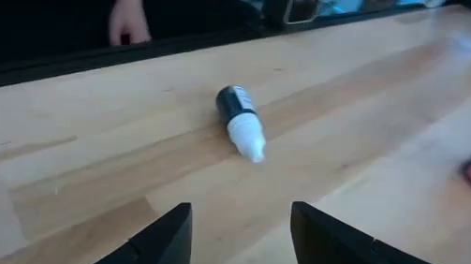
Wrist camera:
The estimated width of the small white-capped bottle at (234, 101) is 0.7 in.
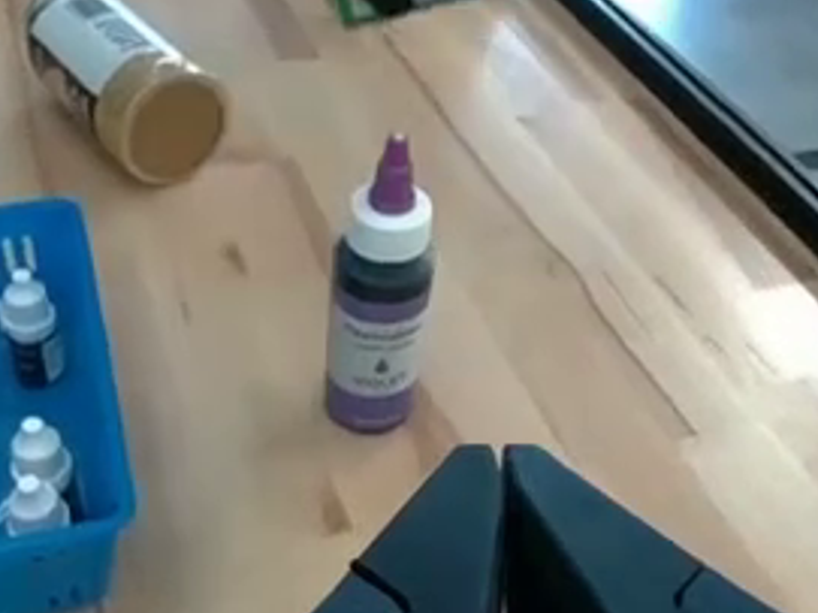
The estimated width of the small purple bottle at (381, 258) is 1.3 in.
